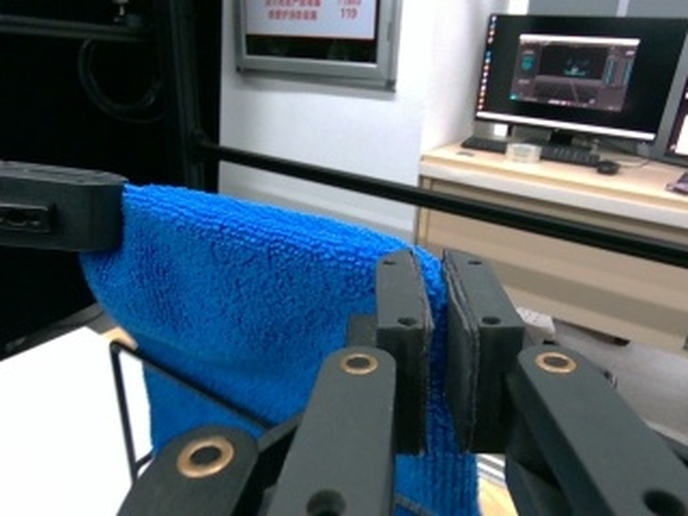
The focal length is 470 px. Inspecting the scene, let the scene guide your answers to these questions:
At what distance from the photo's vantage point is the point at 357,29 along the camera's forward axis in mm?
1376

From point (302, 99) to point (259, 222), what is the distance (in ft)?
5.001

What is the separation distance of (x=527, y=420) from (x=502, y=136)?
1789 mm

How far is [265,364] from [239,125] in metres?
1.737

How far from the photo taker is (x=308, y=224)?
0.134 metres

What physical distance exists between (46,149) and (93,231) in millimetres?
1441

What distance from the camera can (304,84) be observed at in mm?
1550

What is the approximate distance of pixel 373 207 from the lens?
1536 mm

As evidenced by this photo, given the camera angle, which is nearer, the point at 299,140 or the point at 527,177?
the point at 527,177

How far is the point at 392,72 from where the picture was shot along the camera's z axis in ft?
4.417

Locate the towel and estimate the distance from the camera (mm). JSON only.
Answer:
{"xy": [244, 291], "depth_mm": 143}

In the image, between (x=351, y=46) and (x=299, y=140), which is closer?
(x=351, y=46)

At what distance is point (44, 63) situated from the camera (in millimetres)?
1308

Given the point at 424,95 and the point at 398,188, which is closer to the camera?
the point at 398,188

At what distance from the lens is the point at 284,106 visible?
1.622 m

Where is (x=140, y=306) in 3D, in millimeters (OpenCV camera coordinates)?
(-74, 18, 179)

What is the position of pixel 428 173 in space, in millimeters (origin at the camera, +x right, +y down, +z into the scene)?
(255, -253, 1375)

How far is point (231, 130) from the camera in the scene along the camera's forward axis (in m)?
1.793
